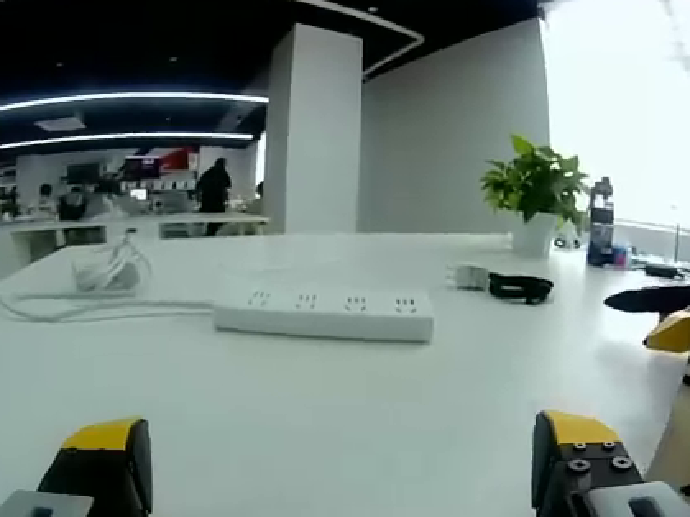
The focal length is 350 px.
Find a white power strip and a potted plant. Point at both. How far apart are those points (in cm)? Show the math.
White power strip: pixel (347, 314), depth: about 29.7 cm
Potted plant: pixel (538, 184), depth: about 88.5 cm
Gap in the image plane: about 64.8 cm
Depth gap = 88.5 - 29.7 = 58.8 cm
Straight-line distance = sqrt(gap in the image plane^2 + depth gap^2) = sqrt(64.8^2 + 58.8^2) = 87.5 cm
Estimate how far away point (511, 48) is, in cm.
218.6
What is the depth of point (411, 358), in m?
0.260
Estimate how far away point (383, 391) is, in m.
0.208
